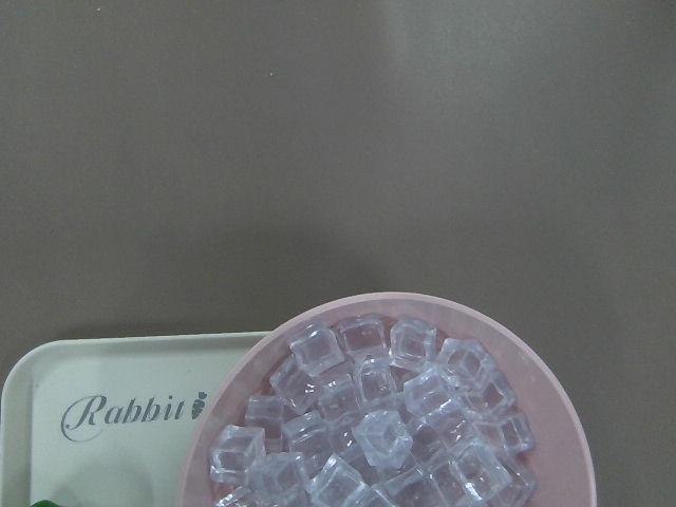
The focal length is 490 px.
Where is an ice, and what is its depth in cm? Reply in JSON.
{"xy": [238, 446], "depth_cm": 25.1}
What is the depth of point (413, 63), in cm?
36.0
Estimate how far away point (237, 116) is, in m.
0.340
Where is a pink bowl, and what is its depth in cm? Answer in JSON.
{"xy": [560, 462], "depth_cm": 25.7}
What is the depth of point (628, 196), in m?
0.371
